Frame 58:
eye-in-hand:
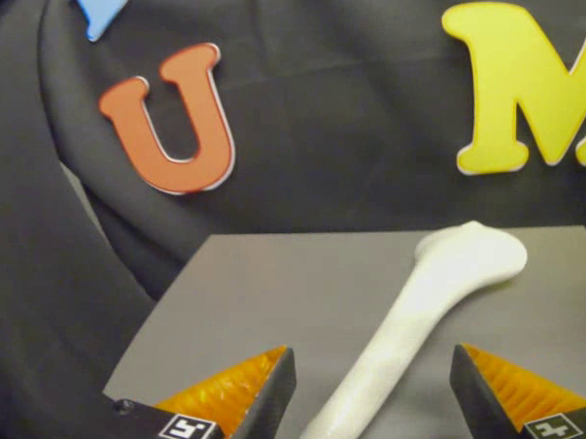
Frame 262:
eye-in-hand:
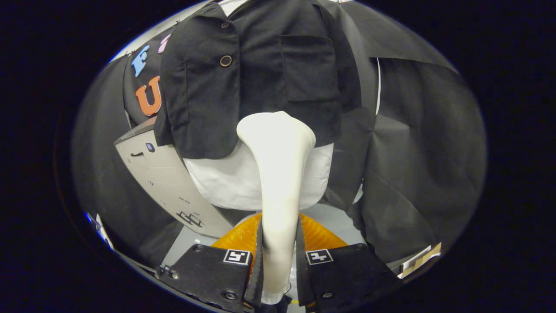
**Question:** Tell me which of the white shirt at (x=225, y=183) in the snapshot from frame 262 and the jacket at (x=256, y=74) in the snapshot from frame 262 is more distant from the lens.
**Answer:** white shirt

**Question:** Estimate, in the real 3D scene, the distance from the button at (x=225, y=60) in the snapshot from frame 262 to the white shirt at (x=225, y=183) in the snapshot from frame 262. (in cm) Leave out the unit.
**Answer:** 28.0

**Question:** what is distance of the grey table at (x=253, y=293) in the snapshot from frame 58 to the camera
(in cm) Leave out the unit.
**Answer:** 28.4

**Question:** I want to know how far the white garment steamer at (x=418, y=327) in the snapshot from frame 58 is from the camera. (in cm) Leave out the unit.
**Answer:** 16.5

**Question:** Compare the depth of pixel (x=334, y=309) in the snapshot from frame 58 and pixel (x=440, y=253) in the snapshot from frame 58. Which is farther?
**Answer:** pixel (x=334, y=309) in the snapshot from frame 58

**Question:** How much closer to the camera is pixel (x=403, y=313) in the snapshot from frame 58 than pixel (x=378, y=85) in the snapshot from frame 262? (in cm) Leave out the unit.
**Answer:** 30.8

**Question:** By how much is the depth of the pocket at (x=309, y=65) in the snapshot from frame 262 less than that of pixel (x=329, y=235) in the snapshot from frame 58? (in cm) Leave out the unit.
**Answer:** 14.8

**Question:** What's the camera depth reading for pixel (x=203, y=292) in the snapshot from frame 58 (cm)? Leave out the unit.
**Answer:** 30.5

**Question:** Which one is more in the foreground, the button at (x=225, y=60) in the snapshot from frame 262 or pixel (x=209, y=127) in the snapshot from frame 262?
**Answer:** button at (x=225, y=60) in the snapshot from frame 262

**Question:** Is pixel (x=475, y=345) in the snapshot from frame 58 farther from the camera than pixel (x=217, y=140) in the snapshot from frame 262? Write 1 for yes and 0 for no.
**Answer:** 0

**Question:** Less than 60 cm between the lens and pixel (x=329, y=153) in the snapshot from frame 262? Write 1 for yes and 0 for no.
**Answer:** 1

